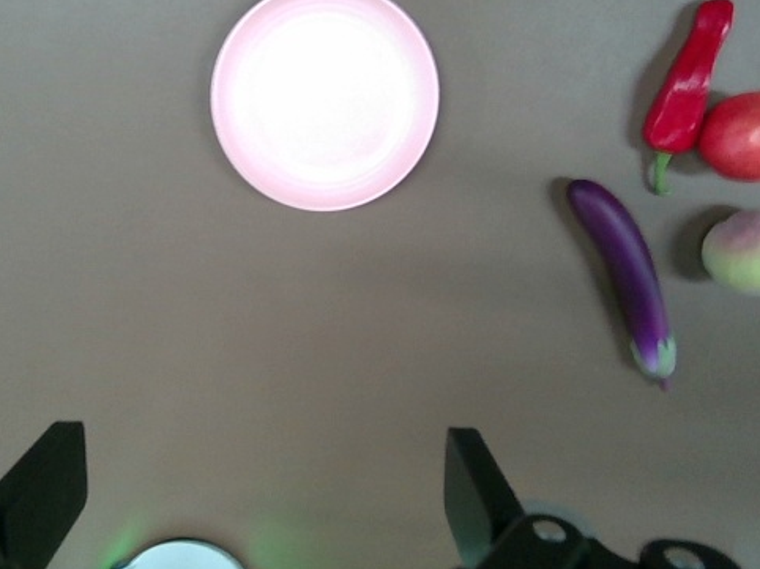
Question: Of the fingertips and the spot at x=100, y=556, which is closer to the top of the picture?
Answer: The fingertips.

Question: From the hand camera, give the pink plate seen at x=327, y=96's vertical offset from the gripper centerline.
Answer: Up 5.8 inches.

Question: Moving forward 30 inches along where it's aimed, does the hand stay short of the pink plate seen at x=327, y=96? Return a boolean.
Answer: False

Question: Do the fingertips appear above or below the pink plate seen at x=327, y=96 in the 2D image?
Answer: Below.

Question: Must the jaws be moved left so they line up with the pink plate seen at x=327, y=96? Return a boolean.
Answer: False

